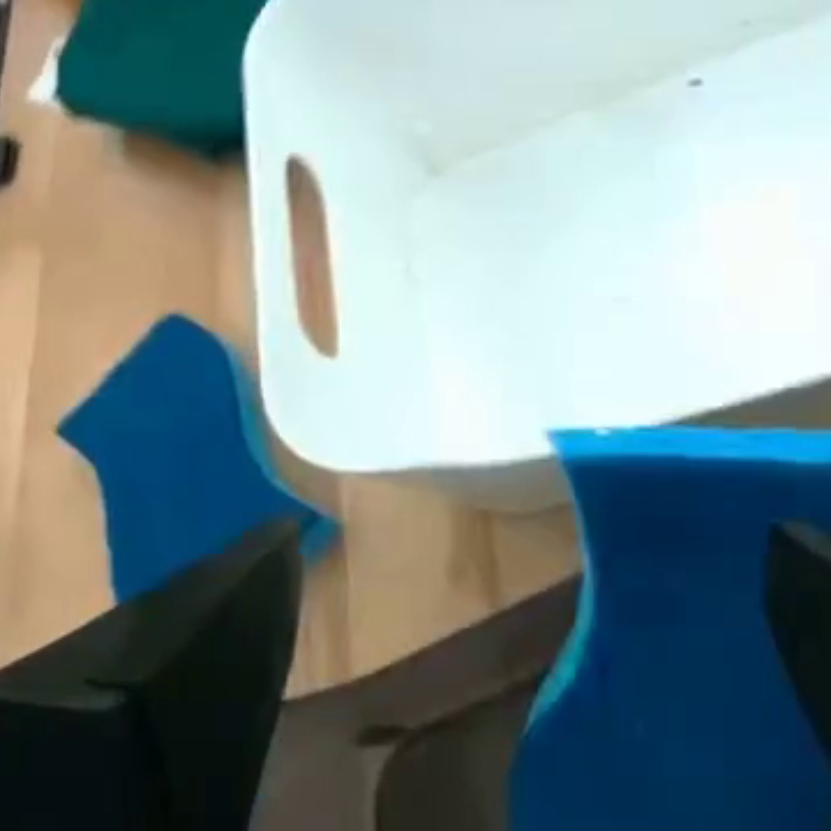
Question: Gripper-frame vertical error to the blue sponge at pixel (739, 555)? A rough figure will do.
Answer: down: 4 mm

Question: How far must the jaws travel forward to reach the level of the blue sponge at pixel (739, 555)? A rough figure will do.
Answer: about 5 mm

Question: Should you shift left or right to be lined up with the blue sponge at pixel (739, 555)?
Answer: right

